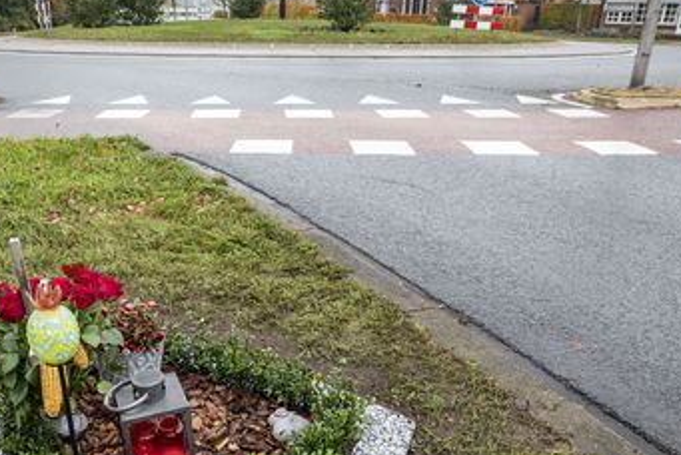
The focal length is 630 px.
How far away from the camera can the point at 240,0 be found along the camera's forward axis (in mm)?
39415

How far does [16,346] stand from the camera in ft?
7.16

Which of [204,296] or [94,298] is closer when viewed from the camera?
[94,298]

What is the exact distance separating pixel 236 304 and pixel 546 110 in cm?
901

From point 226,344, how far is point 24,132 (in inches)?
271

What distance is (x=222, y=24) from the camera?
31041 millimetres

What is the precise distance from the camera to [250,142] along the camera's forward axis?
8285 millimetres

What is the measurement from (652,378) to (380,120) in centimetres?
719

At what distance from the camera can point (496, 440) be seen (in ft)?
9.08

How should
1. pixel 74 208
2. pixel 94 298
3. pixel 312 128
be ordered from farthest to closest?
pixel 312 128
pixel 74 208
pixel 94 298

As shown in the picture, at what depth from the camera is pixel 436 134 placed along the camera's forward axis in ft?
30.3

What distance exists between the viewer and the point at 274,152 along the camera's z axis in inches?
308

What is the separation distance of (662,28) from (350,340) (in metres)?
54.9

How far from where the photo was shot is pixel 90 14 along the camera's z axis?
36668 millimetres

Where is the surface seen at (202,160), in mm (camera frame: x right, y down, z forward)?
(-1630, -761, 7330)

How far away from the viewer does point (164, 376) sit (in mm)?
2365

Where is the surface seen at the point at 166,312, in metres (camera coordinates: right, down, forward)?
(-1.07, 0.52, 3.72)

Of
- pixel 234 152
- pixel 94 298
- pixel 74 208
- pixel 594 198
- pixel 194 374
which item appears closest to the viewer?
pixel 94 298

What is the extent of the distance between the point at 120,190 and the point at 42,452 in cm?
385

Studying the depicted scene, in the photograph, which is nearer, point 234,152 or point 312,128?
point 234,152

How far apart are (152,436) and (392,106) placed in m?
9.83

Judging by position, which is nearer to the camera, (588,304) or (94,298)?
(94,298)

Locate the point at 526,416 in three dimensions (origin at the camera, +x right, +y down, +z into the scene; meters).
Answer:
(0.84, 0.88, 2.97)
